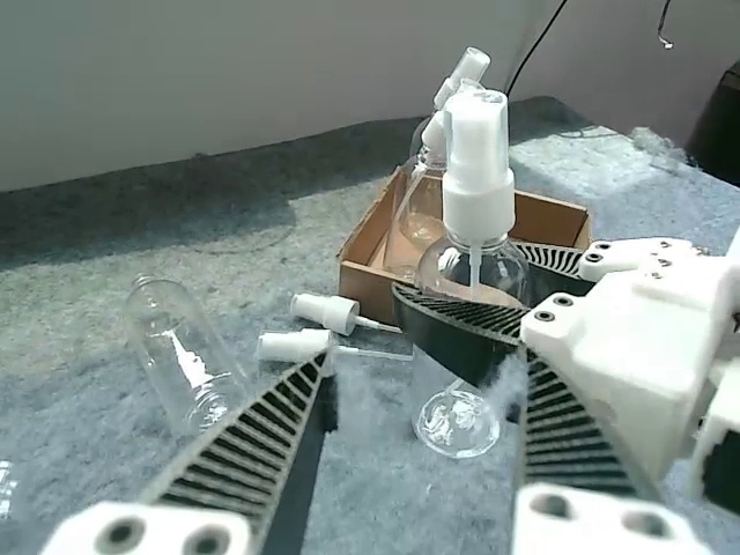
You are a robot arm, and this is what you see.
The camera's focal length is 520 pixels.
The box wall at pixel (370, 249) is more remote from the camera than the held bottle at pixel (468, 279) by 21 cm.
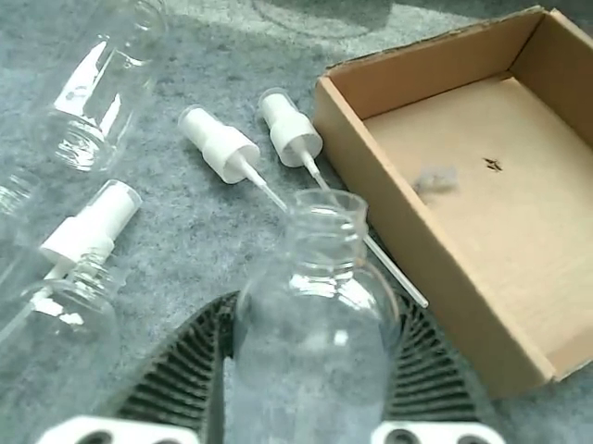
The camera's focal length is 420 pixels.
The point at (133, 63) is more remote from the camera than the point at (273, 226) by 5 cm.
